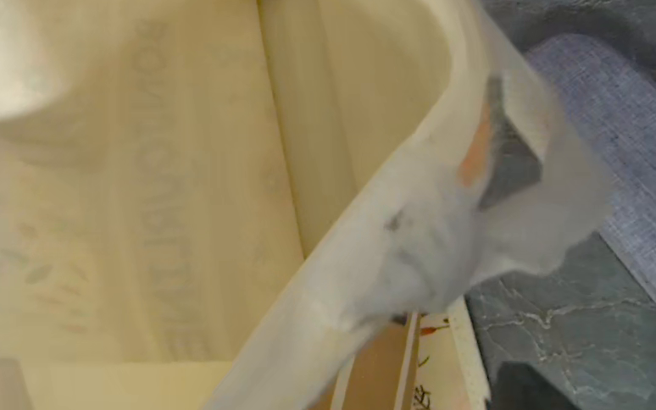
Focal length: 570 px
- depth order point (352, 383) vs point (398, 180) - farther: point (352, 383)
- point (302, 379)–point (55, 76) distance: 9.7 in
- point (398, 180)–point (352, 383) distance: 5.9 in
